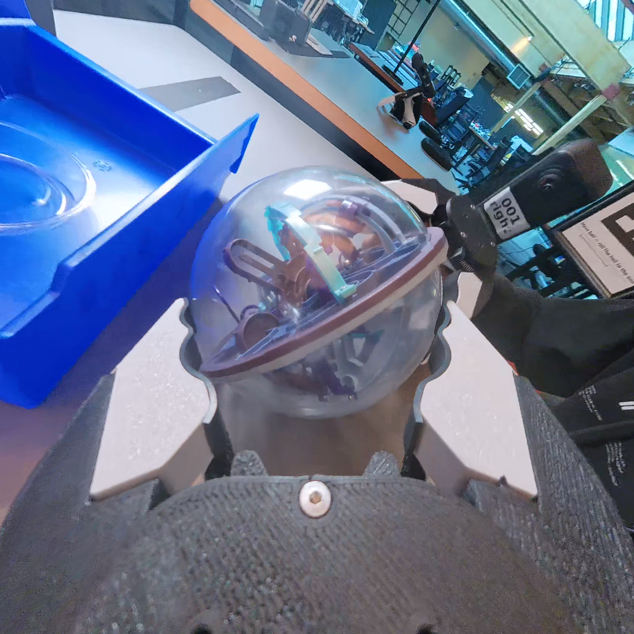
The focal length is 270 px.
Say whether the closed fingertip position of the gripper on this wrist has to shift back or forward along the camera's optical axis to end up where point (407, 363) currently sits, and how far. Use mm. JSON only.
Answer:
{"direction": "back", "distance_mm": 24}

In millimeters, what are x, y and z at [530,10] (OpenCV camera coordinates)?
(3481, -5007, 4344)

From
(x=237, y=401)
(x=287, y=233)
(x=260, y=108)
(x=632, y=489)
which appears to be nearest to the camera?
(x=287, y=233)

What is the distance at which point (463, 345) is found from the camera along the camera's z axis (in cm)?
9.5

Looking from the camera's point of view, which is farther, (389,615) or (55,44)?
(55,44)

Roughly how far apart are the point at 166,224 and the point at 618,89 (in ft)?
26.818

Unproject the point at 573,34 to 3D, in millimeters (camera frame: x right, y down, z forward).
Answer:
(4278, -4713, 4432)

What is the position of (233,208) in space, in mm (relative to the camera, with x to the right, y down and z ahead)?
(-41, -54, 133)

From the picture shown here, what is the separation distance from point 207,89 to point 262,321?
54.7 cm

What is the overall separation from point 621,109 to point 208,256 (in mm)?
8424

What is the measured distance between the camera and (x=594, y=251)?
0.650m

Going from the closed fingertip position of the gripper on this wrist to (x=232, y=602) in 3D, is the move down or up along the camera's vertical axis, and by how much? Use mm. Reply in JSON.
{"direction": "down", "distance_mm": 56}

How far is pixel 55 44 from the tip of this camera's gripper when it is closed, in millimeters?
338

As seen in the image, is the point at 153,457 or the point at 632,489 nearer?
the point at 153,457

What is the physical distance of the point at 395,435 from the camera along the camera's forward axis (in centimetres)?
25.8

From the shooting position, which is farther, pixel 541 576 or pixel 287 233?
pixel 287 233

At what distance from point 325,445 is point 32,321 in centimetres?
19.4

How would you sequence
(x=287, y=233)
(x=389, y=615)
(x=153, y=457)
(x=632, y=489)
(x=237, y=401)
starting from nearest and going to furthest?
(x=389, y=615), (x=153, y=457), (x=287, y=233), (x=237, y=401), (x=632, y=489)

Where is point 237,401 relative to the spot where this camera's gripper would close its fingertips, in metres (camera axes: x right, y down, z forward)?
(-0.060, 0.078, 0.048)

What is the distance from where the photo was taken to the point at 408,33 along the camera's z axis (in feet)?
15.119

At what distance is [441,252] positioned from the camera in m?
0.114

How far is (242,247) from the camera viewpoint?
12.3 cm

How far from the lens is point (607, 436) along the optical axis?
10.24 inches

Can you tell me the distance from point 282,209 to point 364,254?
0.145 feet

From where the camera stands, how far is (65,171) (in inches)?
8.72

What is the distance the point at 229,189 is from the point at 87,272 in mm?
270

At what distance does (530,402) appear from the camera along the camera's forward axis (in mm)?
74
